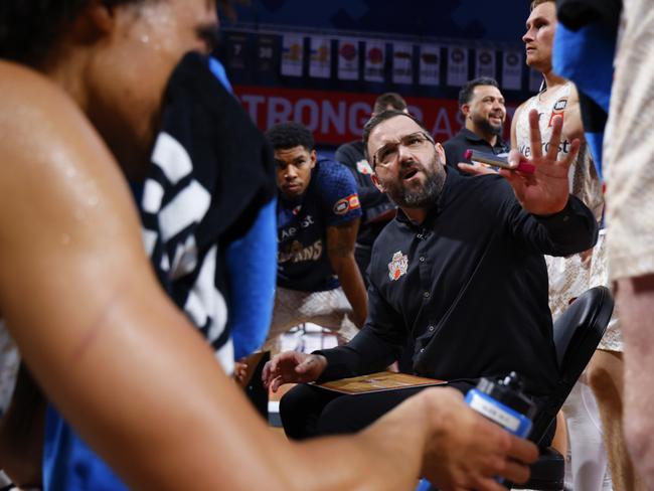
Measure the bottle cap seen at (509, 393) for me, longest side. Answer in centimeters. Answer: 7.3 centimeters
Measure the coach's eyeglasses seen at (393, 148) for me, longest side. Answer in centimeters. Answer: 13.5 centimeters
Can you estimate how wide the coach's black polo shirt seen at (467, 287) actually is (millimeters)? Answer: 605 millimeters
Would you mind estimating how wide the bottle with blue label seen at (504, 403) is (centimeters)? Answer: 7.5 centimeters
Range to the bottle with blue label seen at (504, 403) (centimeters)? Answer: 146.2 centimeters
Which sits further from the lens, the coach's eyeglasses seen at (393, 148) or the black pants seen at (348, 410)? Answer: the coach's eyeglasses
